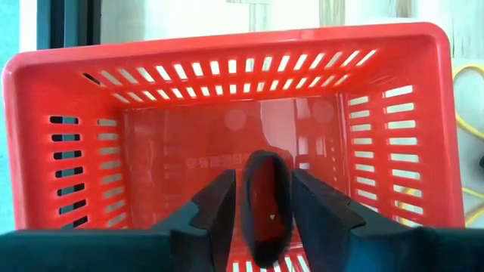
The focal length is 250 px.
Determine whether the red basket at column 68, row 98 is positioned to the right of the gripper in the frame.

no

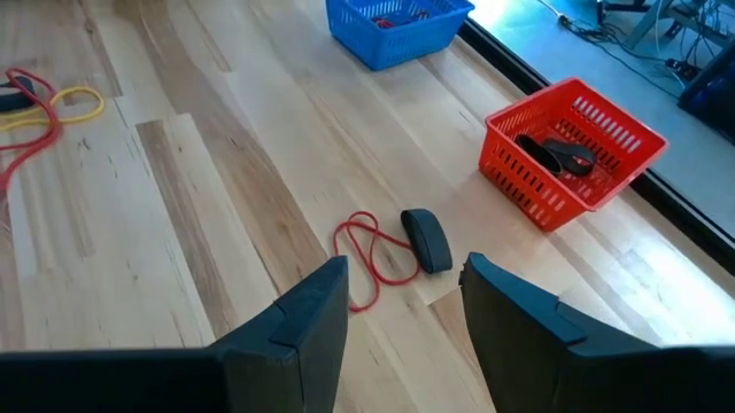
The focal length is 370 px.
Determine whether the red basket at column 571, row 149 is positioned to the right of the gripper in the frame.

yes

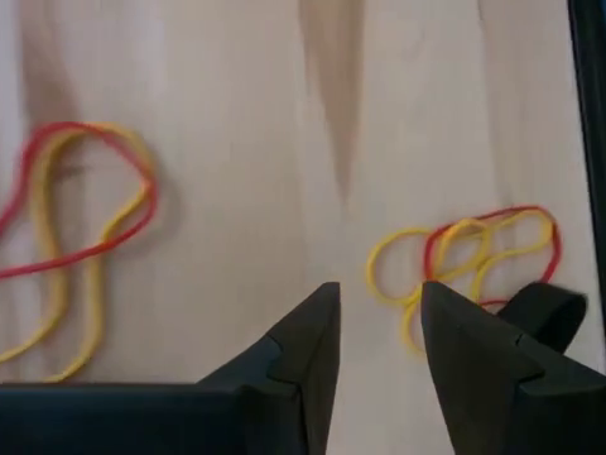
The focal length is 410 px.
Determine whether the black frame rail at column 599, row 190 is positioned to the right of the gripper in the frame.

yes

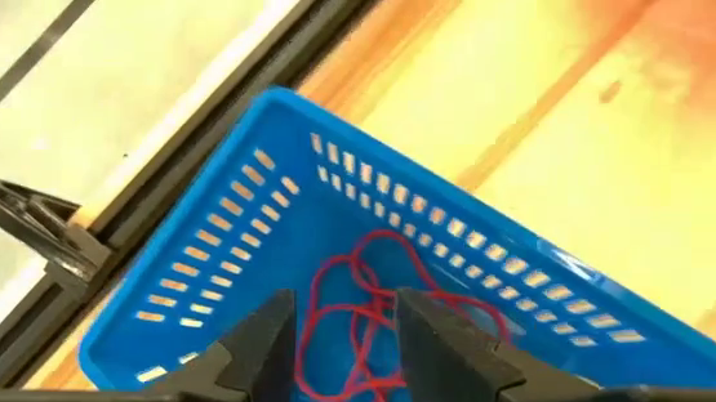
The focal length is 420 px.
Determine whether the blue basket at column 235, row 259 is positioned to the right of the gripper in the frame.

no

